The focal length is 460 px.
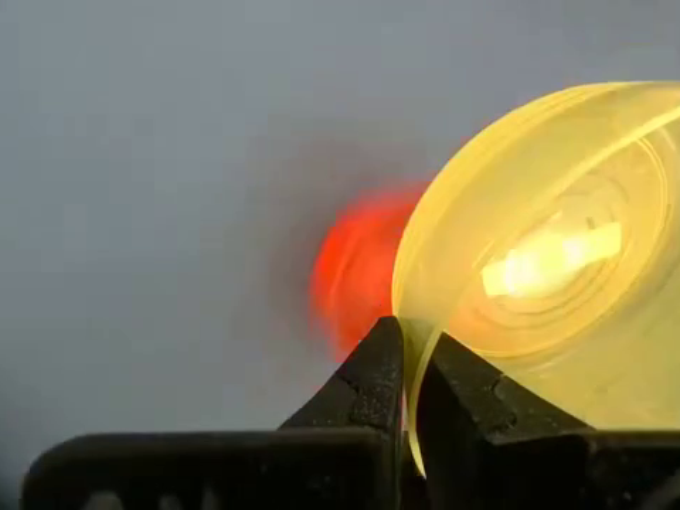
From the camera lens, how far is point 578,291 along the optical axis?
0.140 m

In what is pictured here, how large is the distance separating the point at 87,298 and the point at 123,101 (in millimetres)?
91

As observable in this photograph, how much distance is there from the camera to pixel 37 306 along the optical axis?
209 mm

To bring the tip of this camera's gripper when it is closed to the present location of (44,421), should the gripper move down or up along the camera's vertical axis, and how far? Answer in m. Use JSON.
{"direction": "down", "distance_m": 0.060}

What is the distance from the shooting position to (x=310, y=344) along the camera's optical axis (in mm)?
280

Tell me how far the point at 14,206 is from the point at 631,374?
24.0 cm

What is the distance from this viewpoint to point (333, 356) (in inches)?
11.45

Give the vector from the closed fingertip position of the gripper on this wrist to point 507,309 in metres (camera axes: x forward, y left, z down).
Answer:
(0.028, -0.035, -0.004)

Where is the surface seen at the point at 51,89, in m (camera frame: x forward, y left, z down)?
(0.188, 0.115, -0.066)

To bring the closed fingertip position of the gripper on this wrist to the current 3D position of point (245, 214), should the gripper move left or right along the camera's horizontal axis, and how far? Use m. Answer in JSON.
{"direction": "left", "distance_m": 0.063}

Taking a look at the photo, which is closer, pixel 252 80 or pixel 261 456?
pixel 261 456

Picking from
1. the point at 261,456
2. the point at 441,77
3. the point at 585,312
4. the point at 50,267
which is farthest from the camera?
the point at 441,77

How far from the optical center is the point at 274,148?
0.765 ft

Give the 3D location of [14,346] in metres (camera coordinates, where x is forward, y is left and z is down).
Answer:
(0.210, 0.145, 0.041)

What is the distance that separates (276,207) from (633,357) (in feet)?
0.568

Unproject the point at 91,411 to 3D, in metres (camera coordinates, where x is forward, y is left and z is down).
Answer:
(0.234, 0.125, 0.079)

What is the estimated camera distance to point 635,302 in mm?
143

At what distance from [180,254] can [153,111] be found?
0.067 meters

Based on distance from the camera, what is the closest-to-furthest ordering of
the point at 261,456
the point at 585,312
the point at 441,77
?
1. the point at 261,456
2. the point at 585,312
3. the point at 441,77

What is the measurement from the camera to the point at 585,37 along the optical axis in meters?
0.296

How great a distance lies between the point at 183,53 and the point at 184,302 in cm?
11.8

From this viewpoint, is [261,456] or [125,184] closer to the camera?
[261,456]

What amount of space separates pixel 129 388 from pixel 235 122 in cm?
14.6

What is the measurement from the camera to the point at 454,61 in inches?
10.25

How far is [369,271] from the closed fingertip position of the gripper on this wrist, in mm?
174

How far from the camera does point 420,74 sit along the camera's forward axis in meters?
0.254

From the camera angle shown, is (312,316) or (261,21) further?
(312,316)
